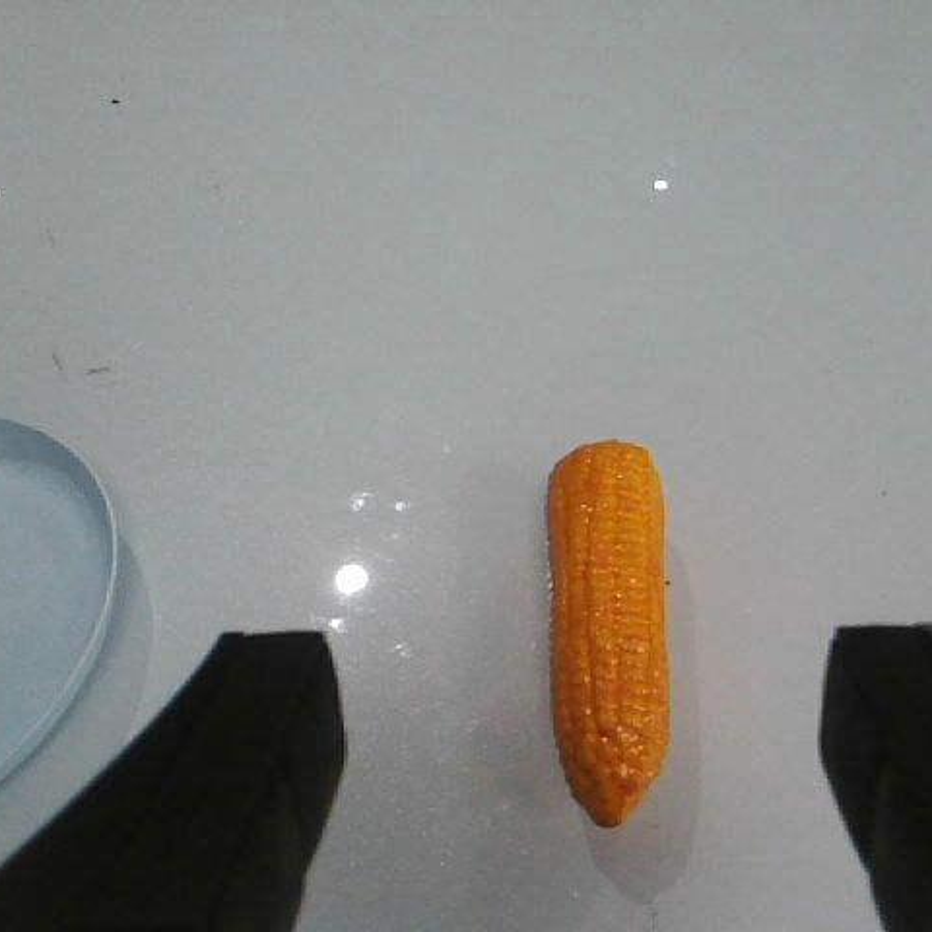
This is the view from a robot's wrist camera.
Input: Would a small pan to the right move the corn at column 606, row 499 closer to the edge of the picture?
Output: No
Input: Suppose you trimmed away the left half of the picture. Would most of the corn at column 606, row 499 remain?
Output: Yes
